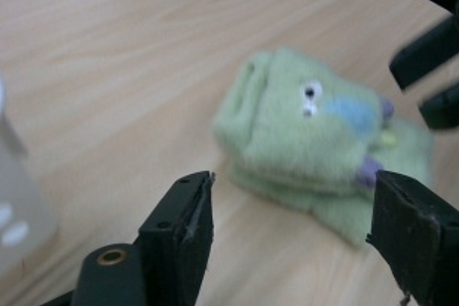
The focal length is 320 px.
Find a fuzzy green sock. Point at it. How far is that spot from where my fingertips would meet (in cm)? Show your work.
Where the fingertips would meet: pixel (296, 192), depth ≈ 11.4 cm
Fuzzy green sock: pixel (311, 132), depth ≈ 14.9 cm
Forward = object depth - fingertip depth = 14.9 - 11.4 = 3.5 cm
Right of the fingertips ≈ 1.0 cm
Down from the fingertips ≈ -2.5 cm
Total distance = sqrt(forward^2 + right^2 + down^2) = sqrt(3.5^2 + 1.0^2 + (-2.5)^2) = 4.4 cm
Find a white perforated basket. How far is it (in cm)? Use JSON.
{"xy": [5, 222], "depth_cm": 11.0}
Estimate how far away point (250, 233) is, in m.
0.163
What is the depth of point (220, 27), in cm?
25.5
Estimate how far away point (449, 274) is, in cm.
7.0
